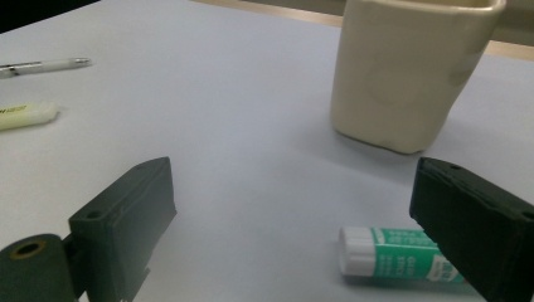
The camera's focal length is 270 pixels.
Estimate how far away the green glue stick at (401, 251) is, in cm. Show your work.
Real size ≈ 2.4 cm
Opposite edges: (400, 278), (402, 229)
Size in the image = √((402 - 400)² + (278 - 229)²) = 49 px
Depth = focal length × real size / size in the image = 270 × 2.4 / 49 = 13.2 cm
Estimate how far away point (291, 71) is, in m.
0.31
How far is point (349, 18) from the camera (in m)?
0.17
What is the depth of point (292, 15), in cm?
48.1
